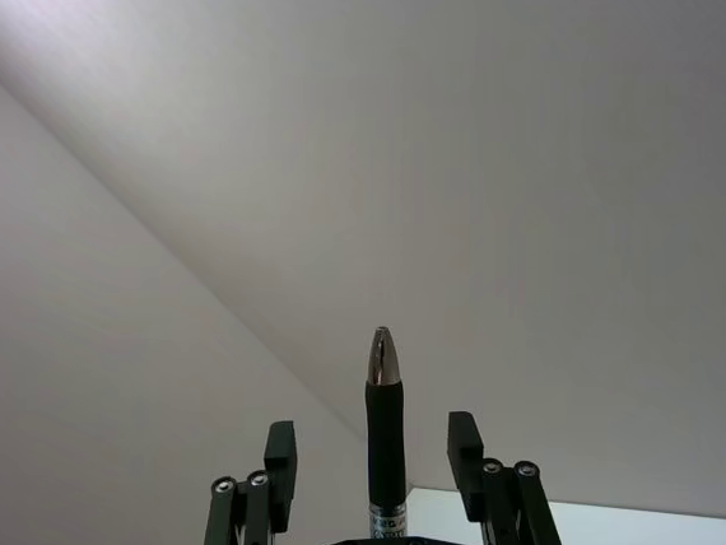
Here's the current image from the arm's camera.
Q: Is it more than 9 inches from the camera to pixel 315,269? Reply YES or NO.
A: YES
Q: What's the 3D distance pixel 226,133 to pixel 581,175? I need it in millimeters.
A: It's about 361 millimeters.
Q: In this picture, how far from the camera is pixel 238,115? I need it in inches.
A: The camera is 19.1 inches from pixel 238,115.
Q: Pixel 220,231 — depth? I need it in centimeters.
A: Roughly 69.9 centimeters from the viewpoint.
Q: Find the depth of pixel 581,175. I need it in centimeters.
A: Depth: 29.9 centimeters.
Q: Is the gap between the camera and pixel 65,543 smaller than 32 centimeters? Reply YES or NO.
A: NO
